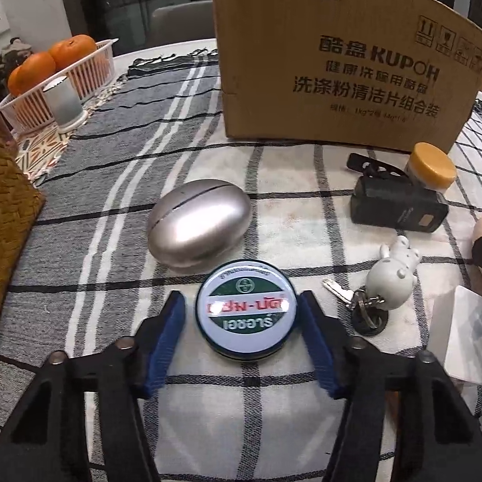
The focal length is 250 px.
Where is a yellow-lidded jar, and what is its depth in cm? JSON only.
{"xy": [430, 165], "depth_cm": 12.6}
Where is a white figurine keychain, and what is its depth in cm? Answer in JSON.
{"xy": [392, 274], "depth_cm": 9.8}
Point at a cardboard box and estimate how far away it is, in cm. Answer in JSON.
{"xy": [348, 69], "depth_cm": 13.0}
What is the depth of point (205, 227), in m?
0.125
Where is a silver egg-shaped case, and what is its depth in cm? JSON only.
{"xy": [199, 229], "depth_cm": 12.4}
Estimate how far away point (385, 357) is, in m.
0.068
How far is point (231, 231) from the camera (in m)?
0.128
